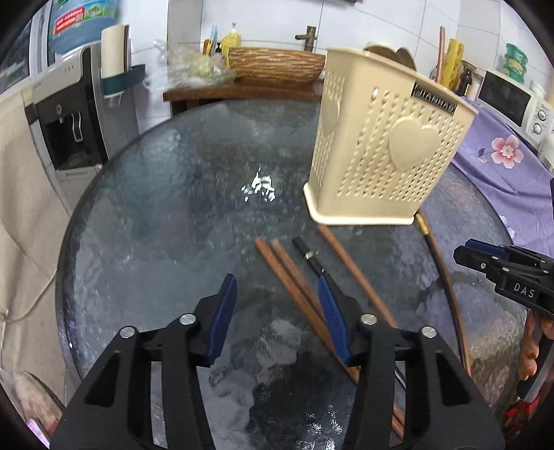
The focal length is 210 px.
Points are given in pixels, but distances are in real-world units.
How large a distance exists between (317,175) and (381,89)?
10.4 centimetres

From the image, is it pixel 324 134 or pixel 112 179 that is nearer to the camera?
pixel 324 134

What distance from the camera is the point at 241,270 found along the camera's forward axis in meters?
0.162

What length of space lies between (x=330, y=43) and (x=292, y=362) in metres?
1.228

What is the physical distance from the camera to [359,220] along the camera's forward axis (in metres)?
0.207

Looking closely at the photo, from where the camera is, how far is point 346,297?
0.308ft

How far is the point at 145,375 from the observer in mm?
53

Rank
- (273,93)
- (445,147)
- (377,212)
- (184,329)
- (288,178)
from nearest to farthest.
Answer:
(184,329), (445,147), (377,212), (288,178), (273,93)

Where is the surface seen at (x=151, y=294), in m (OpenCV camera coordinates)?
(-0.096, 0.054, 0.137)

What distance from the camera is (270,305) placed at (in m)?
0.146

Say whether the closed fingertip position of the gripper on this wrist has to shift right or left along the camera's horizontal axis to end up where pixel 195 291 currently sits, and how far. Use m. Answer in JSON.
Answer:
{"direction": "left", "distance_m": 0.060}

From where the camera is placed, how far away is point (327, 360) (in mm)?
120

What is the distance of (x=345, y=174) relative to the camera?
0.539 ft

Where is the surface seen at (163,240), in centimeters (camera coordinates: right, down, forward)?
(-10.1, 1.5, 17.2)

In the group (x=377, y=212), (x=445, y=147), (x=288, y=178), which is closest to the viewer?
(x=445, y=147)

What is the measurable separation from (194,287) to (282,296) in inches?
2.61

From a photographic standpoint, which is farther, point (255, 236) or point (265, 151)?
point (265, 151)

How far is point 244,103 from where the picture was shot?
1.489ft

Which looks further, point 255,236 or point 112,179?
point 112,179

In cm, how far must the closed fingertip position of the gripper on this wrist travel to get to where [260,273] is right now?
3.5

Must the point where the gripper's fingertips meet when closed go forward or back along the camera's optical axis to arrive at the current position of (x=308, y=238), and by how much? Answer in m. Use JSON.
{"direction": "forward", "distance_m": 0.061}

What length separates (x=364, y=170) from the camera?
0.525 ft

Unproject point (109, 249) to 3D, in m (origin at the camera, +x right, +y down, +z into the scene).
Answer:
(-0.158, 0.025, 0.155)

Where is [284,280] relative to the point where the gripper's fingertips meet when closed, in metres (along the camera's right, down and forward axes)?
(0.006, 0.008, 0.024)

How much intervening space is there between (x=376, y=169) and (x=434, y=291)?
0.133 m

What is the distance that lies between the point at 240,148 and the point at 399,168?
21.5 cm

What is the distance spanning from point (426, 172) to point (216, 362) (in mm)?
234
